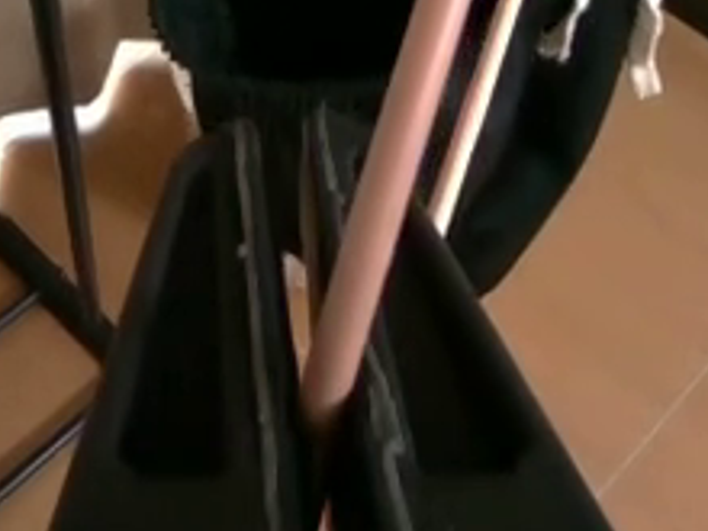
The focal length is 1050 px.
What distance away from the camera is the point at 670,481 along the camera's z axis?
51.45 inches

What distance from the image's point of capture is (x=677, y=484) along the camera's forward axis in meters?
1.306

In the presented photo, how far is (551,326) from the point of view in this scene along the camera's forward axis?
1.390 meters

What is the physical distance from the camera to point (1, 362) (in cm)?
124.7

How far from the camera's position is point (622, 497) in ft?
4.224

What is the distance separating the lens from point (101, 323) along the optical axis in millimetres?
1240

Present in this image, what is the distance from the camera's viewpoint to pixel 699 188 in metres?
1.526

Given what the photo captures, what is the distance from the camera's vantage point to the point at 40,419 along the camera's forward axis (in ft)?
4.001

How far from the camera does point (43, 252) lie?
1338 millimetres
